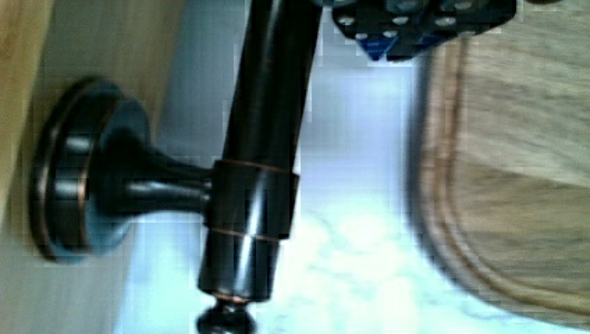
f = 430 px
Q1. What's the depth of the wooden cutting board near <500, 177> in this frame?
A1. Roughly 19.9 centimetres.

